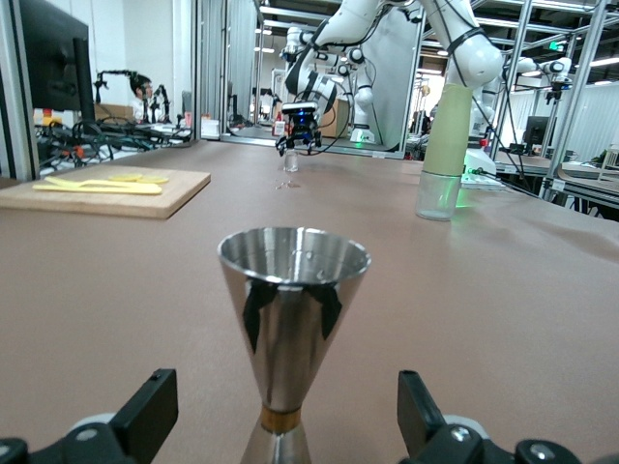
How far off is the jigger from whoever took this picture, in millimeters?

106

